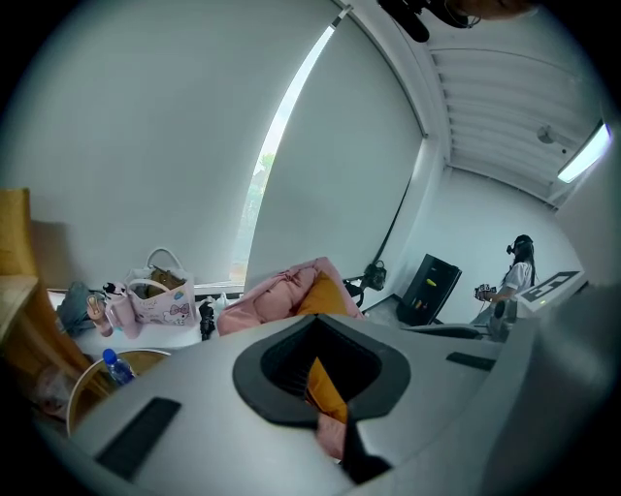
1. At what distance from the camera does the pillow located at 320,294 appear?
Maybe 46.6 centimetres.
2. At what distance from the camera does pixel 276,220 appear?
Maybe 74.1 centimetres.
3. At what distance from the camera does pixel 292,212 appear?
Maybe 78.7 centimetres.
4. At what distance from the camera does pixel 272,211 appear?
Maybe 70.5 centimetres.
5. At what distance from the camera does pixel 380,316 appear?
Maybe 200.9 centimetres.
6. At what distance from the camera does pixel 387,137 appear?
Maybe 103.6 centimetres.
